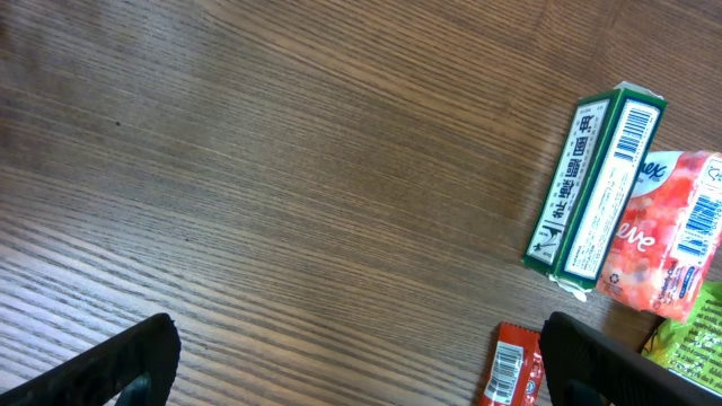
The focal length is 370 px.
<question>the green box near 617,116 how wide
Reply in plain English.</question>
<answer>The green box near 617,116 is roughly 3.6 cm across.</answer>
